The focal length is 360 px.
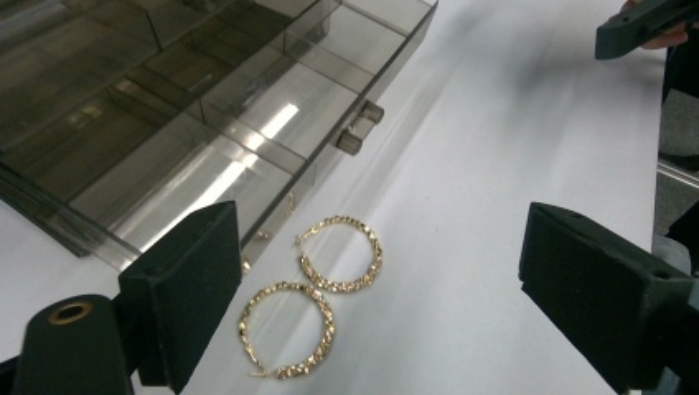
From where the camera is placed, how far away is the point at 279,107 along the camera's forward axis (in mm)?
246

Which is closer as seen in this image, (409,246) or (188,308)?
(188,308)

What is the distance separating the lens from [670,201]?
1113 mm

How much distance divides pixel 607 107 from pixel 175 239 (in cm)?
33.0

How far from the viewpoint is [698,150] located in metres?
1.196

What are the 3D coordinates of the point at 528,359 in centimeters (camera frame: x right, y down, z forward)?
(8.8, 8.0, 17.4)

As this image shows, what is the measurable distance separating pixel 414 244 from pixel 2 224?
21.5cm

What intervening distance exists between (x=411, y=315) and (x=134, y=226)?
0.152 metres

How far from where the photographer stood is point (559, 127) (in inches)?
10.46

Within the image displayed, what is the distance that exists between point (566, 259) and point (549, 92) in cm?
25.6

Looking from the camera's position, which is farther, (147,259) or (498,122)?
(498,122)

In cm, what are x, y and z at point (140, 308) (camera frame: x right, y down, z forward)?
(-3.7, 2.0, 6.3)

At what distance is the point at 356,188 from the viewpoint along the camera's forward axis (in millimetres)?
218

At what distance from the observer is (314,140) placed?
234 millimetres

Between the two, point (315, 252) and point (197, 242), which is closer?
point (197, 242)

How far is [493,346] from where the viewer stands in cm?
17.6

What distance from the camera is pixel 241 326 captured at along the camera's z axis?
0.550ft

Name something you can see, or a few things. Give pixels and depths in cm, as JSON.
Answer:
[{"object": "white tabletop", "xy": [511, 148], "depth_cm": 24.9}]
